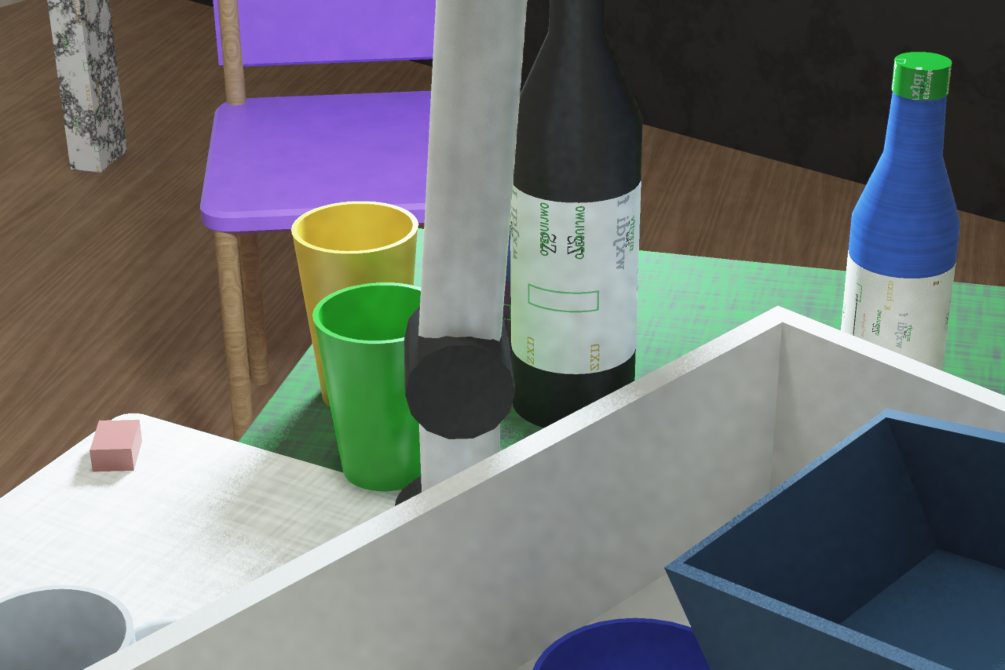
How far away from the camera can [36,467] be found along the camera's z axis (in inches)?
96.85

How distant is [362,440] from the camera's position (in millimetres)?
957

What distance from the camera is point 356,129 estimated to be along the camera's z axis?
2.36 metres

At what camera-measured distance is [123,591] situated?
0.89m

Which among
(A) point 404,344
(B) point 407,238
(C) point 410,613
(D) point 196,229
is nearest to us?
(C) point 410,613

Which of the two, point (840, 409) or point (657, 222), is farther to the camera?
point (657, 222)

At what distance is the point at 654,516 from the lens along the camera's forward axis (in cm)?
87.2

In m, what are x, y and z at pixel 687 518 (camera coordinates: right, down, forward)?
(0.097, 0.096, 0.895)

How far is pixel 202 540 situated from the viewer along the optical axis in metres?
0.93

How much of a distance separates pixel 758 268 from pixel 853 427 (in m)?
0.36

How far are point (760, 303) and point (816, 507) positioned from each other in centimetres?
44.8

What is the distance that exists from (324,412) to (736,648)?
1.375ft

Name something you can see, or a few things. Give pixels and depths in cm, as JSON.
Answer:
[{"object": "block", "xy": [115, 446], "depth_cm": 99.3}, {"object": "bottle", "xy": [906, 223], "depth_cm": 94.0}]

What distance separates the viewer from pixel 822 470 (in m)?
0.74

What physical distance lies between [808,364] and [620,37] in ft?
9.12

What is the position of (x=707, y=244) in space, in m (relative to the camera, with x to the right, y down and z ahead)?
(0.371, -0.164, 3.107)

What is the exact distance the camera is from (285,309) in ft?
9.49

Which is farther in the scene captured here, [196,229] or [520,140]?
[196,229]
